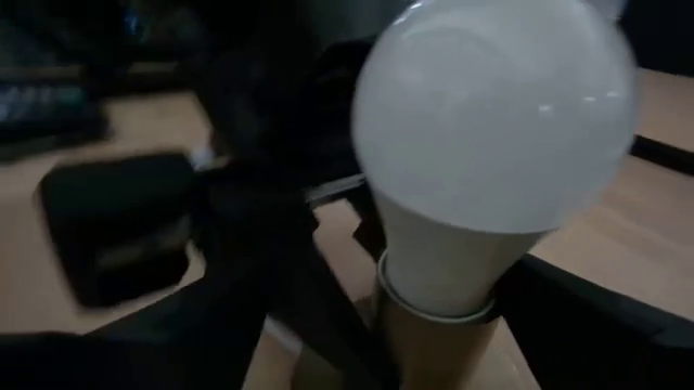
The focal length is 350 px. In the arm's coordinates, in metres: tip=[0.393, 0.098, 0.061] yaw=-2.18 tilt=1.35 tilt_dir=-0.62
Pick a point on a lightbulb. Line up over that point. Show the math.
Lightbulb: pixel (493, 141)
Going straight down, the gripper lands: below the picture
Offset right in the picture ≈ 0.013 m
Offset up in the picture ≈ -0.024 m (as if seen from straight overhead; perspective puts the point's pixel above the landing spot)
Picture right, in the arm's axes = (cos(yaw), sin(yaw)) = (cos(-2.18), sin(-2.18)) = (-0.572, -0.820)
Picture up, in the arm's axes = (-sin(yaw), cos(yaw)) = (0.820, -0.572)
Move = offset right * picture right + offset up * picture up = 0.013 * (-0.572, -0.820) + (-0.024) * (0.820, -0.572) = (-0.027, 0.003) m
Goal = tip + move = (0.393, 0.098) + (-0.027, 0.003) = (0.366, 0.101) m
Distance to move = sqrt((-0.027)^2 + 0.003^2) = 0.027 m
Already lined up (within 0.02 m)? 0.027 >= 0.02, so no
